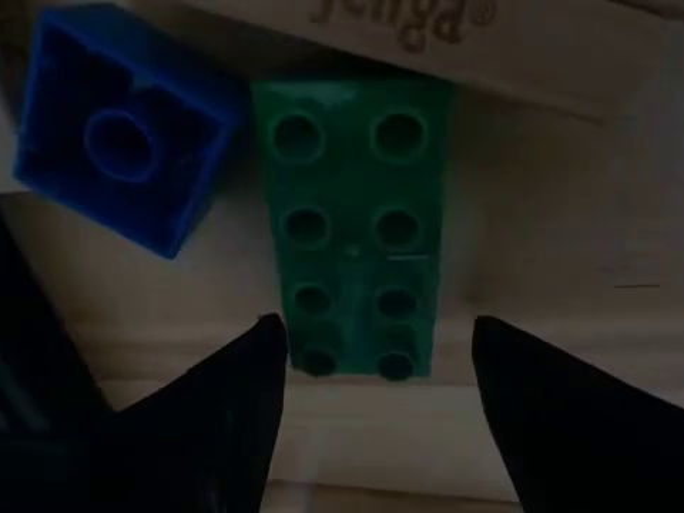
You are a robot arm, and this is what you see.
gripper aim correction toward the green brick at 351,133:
Left by 0.009 meters, then up by 0.049 meters.
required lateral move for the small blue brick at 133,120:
Left.
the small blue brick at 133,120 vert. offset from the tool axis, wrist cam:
Up by 0.051 meters.
